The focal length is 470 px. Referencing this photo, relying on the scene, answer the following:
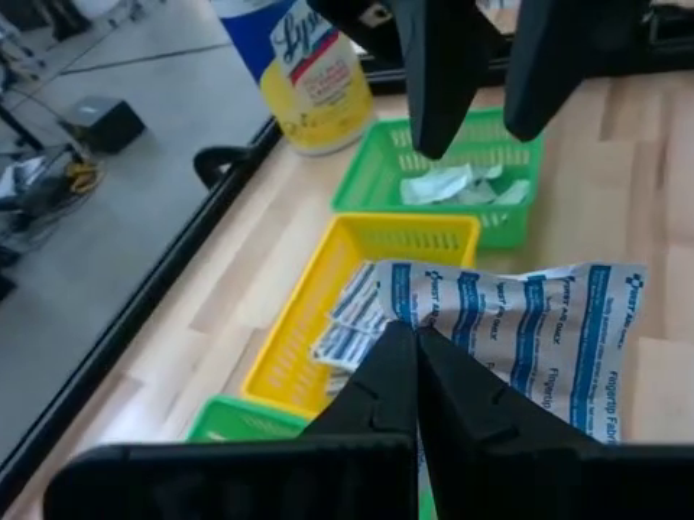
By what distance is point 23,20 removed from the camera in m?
4.50

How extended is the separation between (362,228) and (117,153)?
319.4cm

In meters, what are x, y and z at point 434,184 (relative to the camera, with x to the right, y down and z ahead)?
(0.072, -0.062, 0.380)

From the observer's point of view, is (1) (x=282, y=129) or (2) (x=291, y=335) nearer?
(2) (x=291, y=335)

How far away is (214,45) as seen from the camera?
3.80 metres

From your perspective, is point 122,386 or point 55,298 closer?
point 122,386

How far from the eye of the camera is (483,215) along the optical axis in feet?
1.05

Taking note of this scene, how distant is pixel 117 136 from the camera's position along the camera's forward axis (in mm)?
3102

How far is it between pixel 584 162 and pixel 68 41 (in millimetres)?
5718

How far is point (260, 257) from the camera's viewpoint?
450 millimetres

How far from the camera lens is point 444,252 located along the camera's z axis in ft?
1.08

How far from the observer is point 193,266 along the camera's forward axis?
0.48 m

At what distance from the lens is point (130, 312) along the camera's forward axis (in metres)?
0.44

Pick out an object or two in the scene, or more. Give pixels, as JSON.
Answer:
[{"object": "white packet", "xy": [525, 340]}]

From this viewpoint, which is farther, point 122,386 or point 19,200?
point 19,200

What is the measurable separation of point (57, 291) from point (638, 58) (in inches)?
99.66

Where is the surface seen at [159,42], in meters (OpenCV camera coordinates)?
(-1.690, -1.971, 4.345)

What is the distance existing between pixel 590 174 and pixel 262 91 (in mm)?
324
